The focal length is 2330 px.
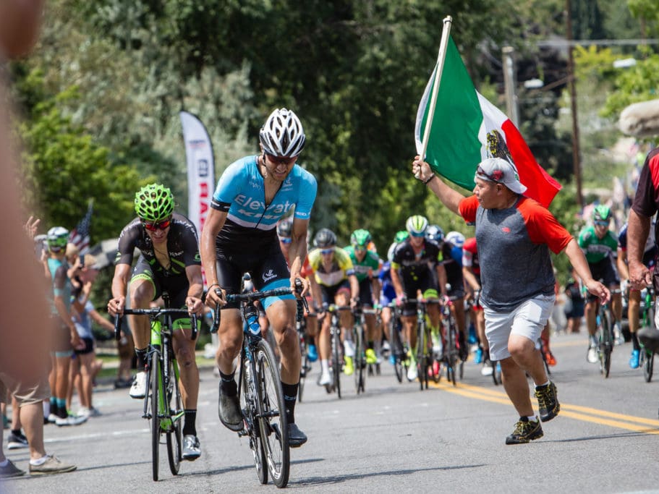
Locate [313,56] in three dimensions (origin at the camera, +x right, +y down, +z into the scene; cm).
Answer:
(-48, -580, 7075)

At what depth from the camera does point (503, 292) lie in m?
16.3

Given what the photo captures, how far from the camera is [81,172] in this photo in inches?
2916

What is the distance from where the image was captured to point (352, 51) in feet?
227

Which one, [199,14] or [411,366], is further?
[199,14]

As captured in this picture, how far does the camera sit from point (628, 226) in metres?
15.2

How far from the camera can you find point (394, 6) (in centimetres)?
6737

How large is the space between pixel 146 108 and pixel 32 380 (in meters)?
69.7

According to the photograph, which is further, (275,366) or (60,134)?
(60,134)

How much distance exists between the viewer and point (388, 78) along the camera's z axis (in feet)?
225

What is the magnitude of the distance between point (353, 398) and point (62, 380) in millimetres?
4911

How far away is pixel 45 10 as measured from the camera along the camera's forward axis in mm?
3739

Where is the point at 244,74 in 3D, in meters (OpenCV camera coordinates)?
(-2.36, -4.80, 65.00)

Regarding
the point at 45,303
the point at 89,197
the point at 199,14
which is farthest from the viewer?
the point at 89,197

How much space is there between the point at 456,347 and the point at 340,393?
189 centimetres

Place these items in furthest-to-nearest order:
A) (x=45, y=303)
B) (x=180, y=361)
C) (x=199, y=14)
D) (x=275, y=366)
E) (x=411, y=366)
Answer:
(x=199, y=14), (x=411, y=366), (x=180, y=361), (x=275, y=366), (x=45, y=303)

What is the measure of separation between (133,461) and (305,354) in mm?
14154

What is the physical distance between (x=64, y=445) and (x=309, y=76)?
47425 mm

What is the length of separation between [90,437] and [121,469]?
23.2 ft

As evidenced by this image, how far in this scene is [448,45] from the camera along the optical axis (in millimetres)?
20576

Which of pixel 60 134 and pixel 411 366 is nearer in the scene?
pixel 411 366

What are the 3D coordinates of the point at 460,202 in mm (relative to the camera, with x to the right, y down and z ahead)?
(969, -332, 17248)

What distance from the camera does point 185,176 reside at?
7288 centimetres
